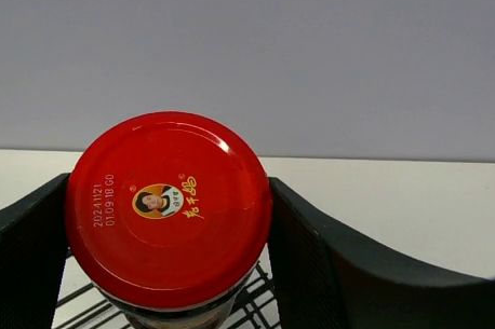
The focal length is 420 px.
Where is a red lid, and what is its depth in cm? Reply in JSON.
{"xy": [169, 197], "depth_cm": 12.2}
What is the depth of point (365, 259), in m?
0.078
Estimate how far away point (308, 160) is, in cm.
58.1
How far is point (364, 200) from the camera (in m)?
0.558
